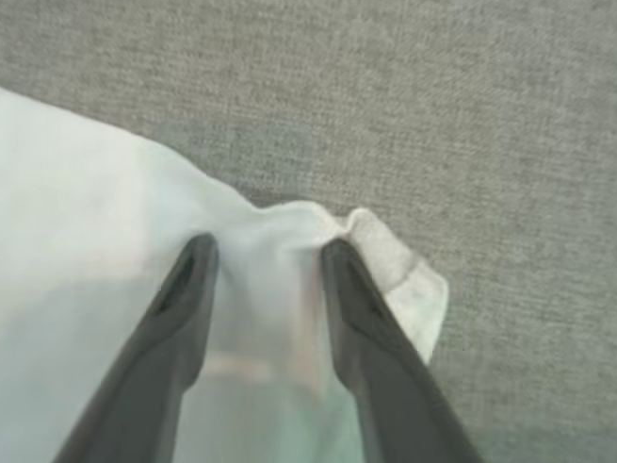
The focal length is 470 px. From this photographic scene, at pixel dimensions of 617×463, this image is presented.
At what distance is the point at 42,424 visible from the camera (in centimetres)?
9.6

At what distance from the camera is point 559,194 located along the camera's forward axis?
106 millimetres

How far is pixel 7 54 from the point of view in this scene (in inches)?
3.39

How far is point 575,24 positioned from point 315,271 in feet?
0.25

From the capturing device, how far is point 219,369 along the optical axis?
10.1cm

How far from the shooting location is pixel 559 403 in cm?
11.1

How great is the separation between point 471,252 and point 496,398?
33 mm

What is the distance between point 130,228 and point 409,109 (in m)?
0.06

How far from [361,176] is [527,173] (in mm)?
36

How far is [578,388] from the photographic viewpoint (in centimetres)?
11.2

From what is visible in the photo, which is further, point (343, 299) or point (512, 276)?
point (512, 276)

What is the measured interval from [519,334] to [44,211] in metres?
0.11

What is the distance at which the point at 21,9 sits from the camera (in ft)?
0.28

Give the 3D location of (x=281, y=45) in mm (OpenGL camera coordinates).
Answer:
(-6, 39, -94)

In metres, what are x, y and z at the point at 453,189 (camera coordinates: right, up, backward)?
(0.031, 0.009, -0.102)

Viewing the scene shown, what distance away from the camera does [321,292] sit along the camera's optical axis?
0.10 metres

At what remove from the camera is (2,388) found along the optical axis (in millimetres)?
94

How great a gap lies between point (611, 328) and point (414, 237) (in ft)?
0.16

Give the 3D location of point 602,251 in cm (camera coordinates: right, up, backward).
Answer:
(6.4, -0.4, -10.9)
